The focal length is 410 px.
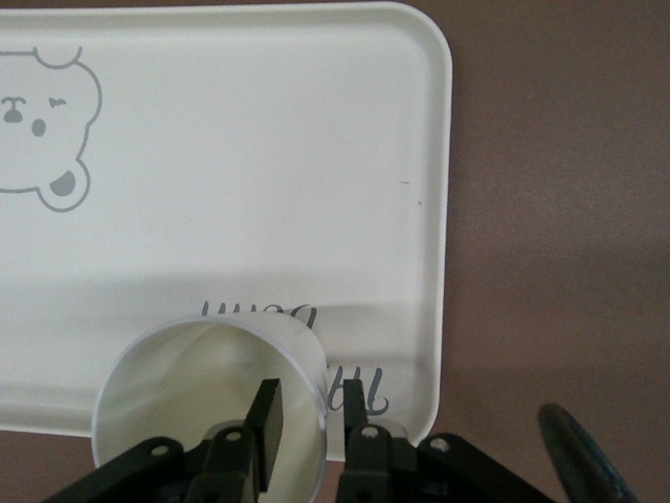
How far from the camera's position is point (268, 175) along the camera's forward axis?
208 millimetres

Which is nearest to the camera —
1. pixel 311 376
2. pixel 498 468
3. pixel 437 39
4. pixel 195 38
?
pixel 498 468

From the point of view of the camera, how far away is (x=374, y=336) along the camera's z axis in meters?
0.20

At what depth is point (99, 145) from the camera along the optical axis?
0.712ft

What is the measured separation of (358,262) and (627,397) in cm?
14.5

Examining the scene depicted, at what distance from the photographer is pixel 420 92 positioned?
0.650 feet

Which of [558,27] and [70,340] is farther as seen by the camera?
[70,340]

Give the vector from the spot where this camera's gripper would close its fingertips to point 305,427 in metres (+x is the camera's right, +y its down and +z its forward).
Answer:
(-0.004, 0.020, 0.021)

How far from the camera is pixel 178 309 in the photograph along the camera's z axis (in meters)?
0.21

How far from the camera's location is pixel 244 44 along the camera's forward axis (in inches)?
8.19

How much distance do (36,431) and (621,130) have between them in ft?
1.10

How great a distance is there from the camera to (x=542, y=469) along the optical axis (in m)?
0.20

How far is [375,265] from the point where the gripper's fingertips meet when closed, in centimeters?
7.2

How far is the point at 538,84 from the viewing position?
0.20 metres

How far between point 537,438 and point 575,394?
0.03 metres

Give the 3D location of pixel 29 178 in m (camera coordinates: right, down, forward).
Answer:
(-0.170, -0.041, 0.222)

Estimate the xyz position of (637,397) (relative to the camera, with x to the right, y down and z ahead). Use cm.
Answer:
(14.3, 6.9, 19.2)

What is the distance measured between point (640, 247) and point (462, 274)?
0.09m

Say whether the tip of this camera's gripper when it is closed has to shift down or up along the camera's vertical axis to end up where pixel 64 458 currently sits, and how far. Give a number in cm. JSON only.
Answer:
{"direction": "down", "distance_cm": 5.3}

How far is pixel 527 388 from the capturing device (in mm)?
197

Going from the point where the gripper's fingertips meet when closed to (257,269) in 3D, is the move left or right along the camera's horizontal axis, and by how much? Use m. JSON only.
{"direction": "left", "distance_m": 0.031}

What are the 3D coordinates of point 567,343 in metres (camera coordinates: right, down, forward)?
(0.112, 0.044, 0.195)

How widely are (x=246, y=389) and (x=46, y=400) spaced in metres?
0.12

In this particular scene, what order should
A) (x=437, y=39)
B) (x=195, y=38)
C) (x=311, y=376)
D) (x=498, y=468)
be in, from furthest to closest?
(x=195, y=38), (x=437, y=39), (x=311, y=376), (x=498, y=468)

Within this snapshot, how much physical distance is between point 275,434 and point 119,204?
149 millimetres

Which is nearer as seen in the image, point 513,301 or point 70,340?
point 513,301
